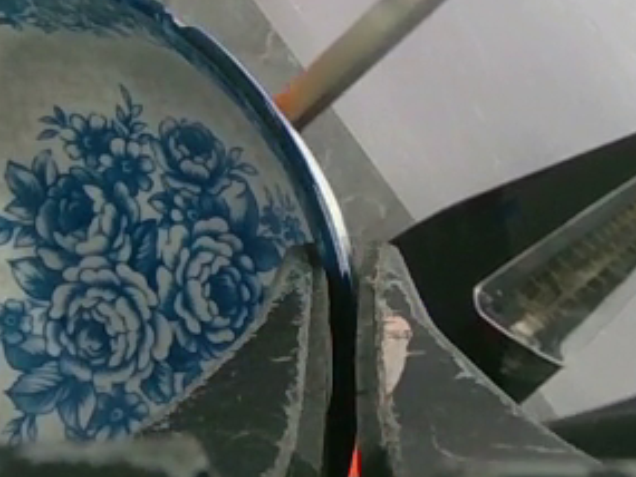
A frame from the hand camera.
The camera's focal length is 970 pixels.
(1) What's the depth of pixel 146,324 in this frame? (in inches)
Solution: Approx. 7.5 in.
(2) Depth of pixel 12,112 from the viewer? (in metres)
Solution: Approx. 0.181 m.
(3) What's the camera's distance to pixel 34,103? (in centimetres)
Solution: Approx. 17.8 cm.
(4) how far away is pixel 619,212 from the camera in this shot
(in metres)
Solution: Approx. 0.499 m.
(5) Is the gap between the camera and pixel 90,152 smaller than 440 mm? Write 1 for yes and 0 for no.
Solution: 1
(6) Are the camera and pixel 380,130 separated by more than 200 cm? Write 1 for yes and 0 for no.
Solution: 0
